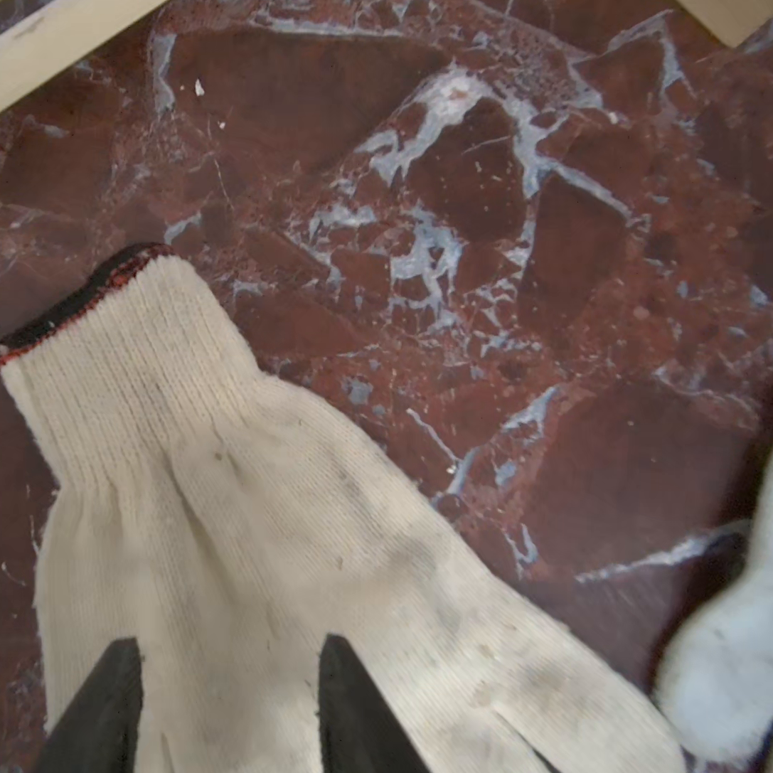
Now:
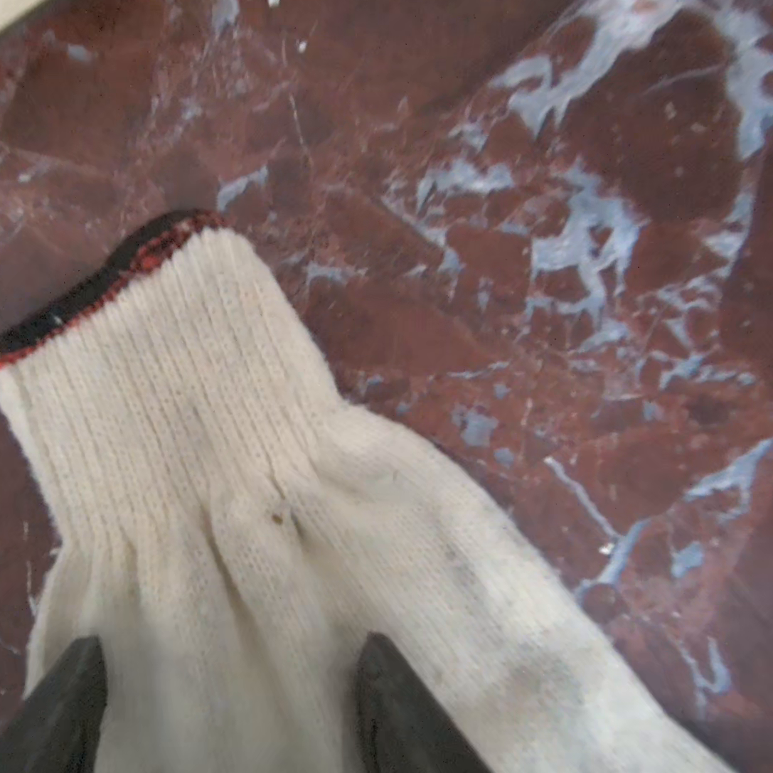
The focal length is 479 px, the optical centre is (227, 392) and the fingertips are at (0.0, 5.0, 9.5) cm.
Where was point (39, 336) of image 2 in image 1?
[37, 336]
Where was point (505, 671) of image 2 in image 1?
[385, 556]
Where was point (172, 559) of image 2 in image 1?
[144, 489]
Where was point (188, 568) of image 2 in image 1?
[156, 494]
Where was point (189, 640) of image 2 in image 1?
[159, 544]
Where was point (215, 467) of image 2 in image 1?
[173, 424]
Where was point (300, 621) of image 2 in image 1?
[236, 526]
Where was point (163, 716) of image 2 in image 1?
[142, 602]
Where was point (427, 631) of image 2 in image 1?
[329, 532]
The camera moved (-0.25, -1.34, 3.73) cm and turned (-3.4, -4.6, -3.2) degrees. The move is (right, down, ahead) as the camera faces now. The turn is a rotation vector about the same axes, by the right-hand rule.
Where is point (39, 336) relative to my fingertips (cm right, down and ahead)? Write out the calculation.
Same point in image 1: (37, 336)
Lens distortion: small
Corrected for the turn = (37, 336) rotated by (3.4, 4.6, 3.2) degrees = (83, 300)
Disparity in x = 83 - 39 = 44 px
Pixels from centre = 83 - 227 = -144 px
Depth = (focal length × move right - pixels from centre × move ahead) / disparity = (479 × (-0.25) - (-144) × 3.73) / 44 = (-119.75 - (-537.12)) / 44 = 417.37 / 44 = 9.5 cm
Right of the camera = (x - centre x) × depth / focal length = (39 - 227) × 9.5 / 479 = -3.7 cm
Down from the camera = (y - centre y) × depth / focal length = (336 - 392) × 9.5 / 479 = -1.1 cm
From the fingertips = (right, down, depth) - fingertips = (-3.7, -1.1, 9.5) - (0.0, 5.0, 9.5) = (-3.7, -6.1, 0.0) cm
Would closing now pinch that exact spot? no
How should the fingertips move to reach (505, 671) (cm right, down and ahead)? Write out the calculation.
Same point in image 1: (385, 556)
Lens distortion: small
Corrected for the turn = (385, 556) rotated by (3.4, 4.6, 3.2) degrees = (417, 539)
Disparity in y = 539 - 671 = -132 px
Pixels from centre = 539 - 392 = 147 px
Depth = (focal length × move down - pixels from centre × move ahead) / disparity = (479 × (-1.34) - 147 × 3.73) / (-132) = (-641.86 - 548.31) / (-132) = -1190.17 / (-132) = 9.0 cm
Right of the camera ≈ 5.2 cm
Down from the camera ≈ 4.9 cm
From the fingertips = (right, down, depth) - fingertips = (5.2, 4.9, 9.0) - (0.0, 5.0, 9.5) = (5.2, -0.1, -0.5) cm
Would closing now pinch that exact spot? no
